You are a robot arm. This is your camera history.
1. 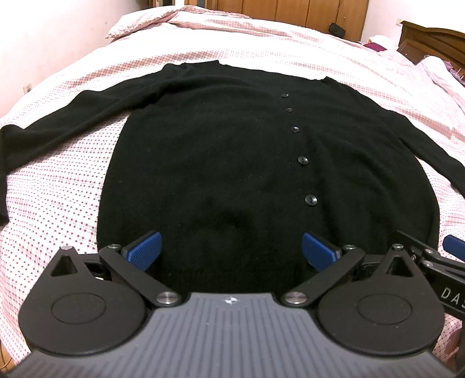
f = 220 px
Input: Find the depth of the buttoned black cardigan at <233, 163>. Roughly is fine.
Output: 220 mm
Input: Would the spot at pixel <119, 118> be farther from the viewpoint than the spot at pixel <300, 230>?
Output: Yes
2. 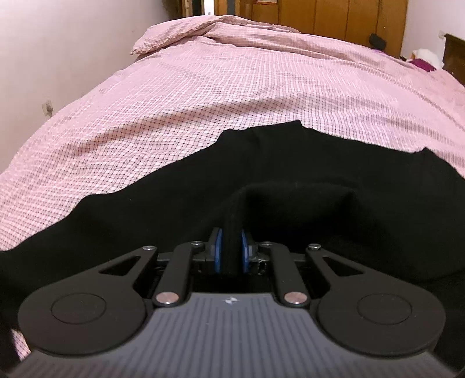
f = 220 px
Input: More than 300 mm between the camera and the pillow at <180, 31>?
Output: Yes
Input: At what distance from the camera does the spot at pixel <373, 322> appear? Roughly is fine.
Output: 42 mm
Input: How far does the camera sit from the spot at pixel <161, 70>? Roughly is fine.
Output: 511 mm
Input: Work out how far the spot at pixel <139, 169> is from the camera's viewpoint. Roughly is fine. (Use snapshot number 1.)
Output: 203 mm
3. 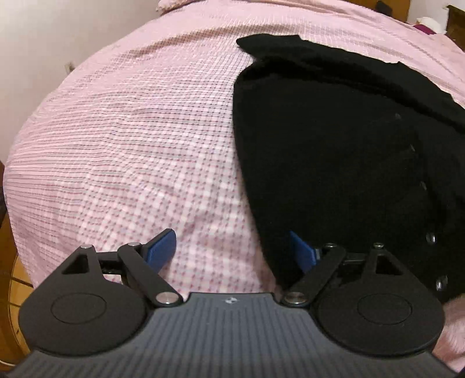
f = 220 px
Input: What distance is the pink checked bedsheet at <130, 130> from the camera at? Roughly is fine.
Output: 234 mm
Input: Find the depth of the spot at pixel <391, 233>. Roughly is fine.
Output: 148 mm
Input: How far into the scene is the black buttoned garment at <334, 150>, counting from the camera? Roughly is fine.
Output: 196 mm
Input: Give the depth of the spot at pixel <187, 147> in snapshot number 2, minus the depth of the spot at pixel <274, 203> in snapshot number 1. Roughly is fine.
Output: 86 mm
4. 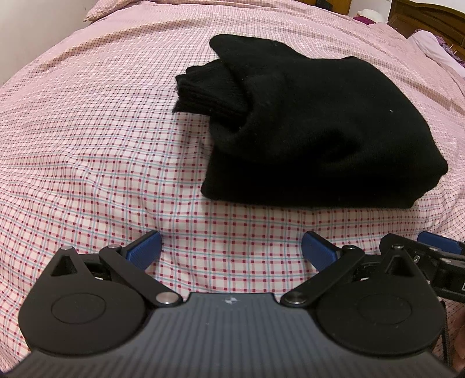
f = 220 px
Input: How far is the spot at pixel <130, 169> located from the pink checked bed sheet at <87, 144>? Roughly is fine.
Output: 73 mm
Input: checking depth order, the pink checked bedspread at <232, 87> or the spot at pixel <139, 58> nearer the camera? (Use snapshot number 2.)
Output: The pink checked bedspread at <232, 87>
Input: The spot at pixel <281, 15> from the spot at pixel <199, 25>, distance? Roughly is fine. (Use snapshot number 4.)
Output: 447 mm
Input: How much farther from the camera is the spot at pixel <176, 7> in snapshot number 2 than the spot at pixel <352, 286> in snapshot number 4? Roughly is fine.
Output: 2180 mm
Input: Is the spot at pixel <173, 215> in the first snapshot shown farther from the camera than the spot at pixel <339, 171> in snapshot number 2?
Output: No
